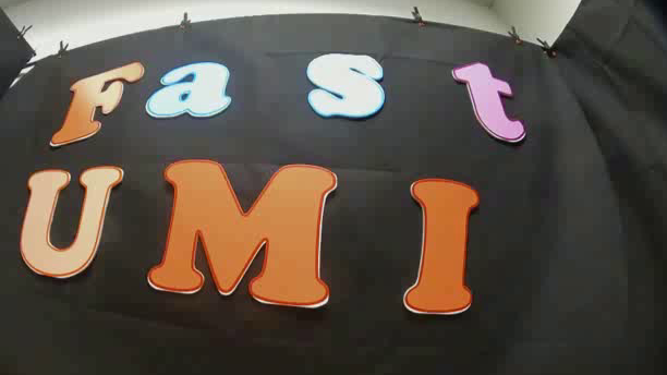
What's the camera's distance to the spot at pixel 335,154?
[A] 18.8 cm
[B] 38.2 cm
[C] 77.9 cm
[C]
Please tell me the depth of the spot at pixel 293,129 as seen from the camera.
[A] 81.5 cm
[B] 174.4 cm
[A]
Of the spot at pixel 65,230 and the spot at pixel 478,136, which sits deeper in the scene?
[A] the spot at pixel 478,136
[B] the spot at pixel 65,230
[A]
Check whether the distance from the camera to the spot at pixel 298,47 is below 50 cm.
[A] Yes
[B] No
[B]
Can you measure the spot at pixel 298,47 to the spot at pixel 293,129?
[A] 19.1 cm
[B] 9.8 cm
[C] 72.8 cm
[D] 37.3 cm
[D]
Need depth of the spot at pixel 286,340 from the camera.
[A] 32.3 cm
[B] 17.1 cm
[C] 115.3 cm
[D] 61.0 cm
[D]
distance camera the spot at pixel 496,339
[A] 121.7 cm
[B] 31.8 cm
[C] 62.2 cm
[C]
